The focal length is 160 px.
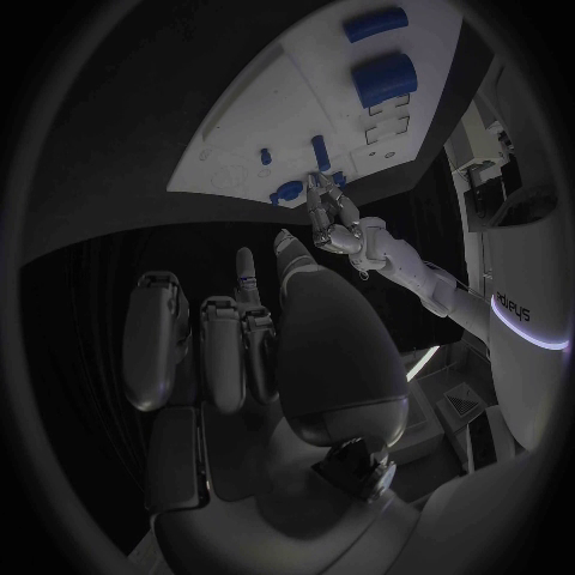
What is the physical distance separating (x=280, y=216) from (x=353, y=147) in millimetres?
344

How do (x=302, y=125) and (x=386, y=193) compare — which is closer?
(x=302, y=125)

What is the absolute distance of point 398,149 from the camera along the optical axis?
0.750 ft

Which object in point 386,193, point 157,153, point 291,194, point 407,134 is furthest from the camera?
point 386,193

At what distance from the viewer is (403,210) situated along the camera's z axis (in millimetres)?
1048

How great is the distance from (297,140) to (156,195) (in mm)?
224

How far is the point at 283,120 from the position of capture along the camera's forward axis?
0.136 m

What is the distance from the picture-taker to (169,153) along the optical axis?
0.452 feet

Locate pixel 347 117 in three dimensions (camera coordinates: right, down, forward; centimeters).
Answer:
(8.5, -18.0, 15.8)

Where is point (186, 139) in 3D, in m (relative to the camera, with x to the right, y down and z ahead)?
(-0.110, -0.133, 0.132)

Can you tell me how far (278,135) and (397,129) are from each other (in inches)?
6.82

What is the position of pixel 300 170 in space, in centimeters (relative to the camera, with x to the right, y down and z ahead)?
(3.1, -17.9, 27.7)

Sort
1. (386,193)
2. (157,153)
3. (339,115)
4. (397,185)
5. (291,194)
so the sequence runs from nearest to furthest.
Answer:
(157,153) < (339,115) < (291,194) < (397,185) < (386,193)

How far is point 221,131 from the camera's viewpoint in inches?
4.84

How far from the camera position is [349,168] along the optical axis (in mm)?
294

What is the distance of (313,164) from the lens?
26.5cm

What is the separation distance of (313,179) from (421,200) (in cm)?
130.7

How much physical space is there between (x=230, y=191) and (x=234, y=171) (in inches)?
2.19

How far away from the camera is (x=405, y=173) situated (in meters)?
0.365

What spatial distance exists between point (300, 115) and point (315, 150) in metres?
0.050

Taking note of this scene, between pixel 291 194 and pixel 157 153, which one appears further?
pixel 291 194

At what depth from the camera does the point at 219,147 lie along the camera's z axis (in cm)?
14.5

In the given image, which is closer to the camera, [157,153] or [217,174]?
[157,153]
